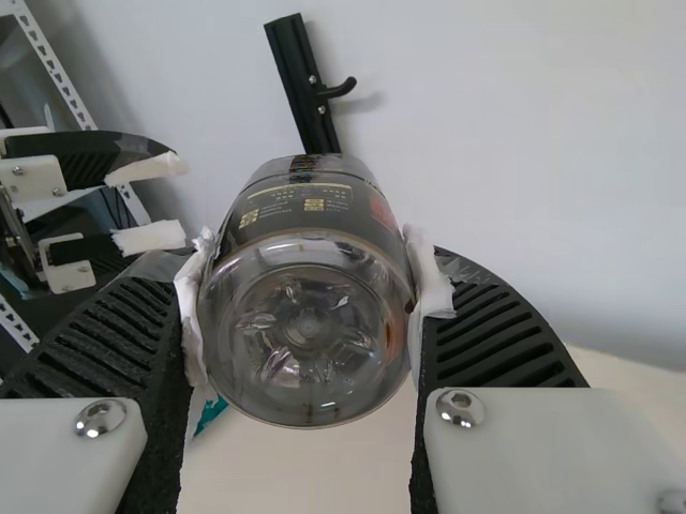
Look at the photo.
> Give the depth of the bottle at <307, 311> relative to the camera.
Around 10.1 cm.
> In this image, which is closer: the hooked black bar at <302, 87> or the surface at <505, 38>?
The surface at <505, 38>.
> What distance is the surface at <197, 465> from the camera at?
Around 54.8 cm.
